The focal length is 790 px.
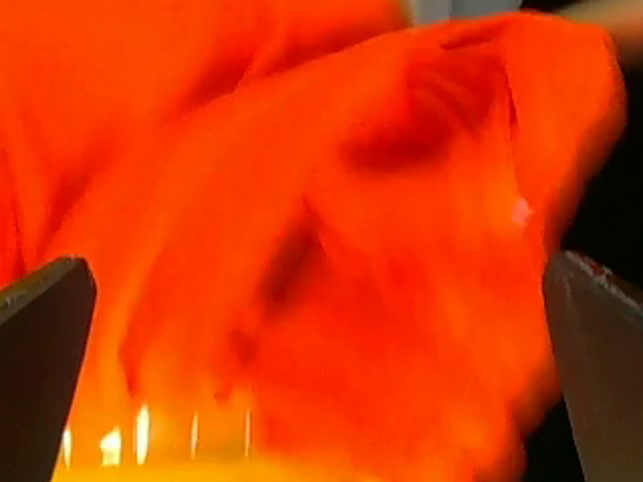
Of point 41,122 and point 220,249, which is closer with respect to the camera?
point 220,249

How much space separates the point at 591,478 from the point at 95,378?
0.178 meters

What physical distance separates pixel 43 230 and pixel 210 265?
0.085 metres

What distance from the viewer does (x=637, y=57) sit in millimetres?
246

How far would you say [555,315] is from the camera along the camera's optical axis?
0.145 m

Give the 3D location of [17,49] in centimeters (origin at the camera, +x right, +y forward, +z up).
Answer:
(-11.5, 28.8, 7.3)

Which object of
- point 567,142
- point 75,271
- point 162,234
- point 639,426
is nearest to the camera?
point 639,426

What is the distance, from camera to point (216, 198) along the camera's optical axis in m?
0.237

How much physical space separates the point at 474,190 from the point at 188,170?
0.301ft

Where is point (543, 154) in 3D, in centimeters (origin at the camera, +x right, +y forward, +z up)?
(5.9, 20.4, 2.3)

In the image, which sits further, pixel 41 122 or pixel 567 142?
pixel 41 122

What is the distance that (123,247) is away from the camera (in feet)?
0.841

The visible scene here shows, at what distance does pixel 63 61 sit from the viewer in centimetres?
28.7

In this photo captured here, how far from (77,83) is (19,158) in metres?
0.035

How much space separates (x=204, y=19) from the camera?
281 millimetres

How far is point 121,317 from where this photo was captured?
0.251 m

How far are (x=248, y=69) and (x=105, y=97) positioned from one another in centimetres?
5.6

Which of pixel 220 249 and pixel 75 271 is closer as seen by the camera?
pixel 75 271

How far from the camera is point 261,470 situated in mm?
309

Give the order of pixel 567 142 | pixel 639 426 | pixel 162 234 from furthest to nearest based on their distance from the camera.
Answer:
pixel 162 234 > pixel 567 142 > pixel 639 426

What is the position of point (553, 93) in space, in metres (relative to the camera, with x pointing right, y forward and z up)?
(0.062, 0.206, 0.040)

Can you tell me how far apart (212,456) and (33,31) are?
17.5cm

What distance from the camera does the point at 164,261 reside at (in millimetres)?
247
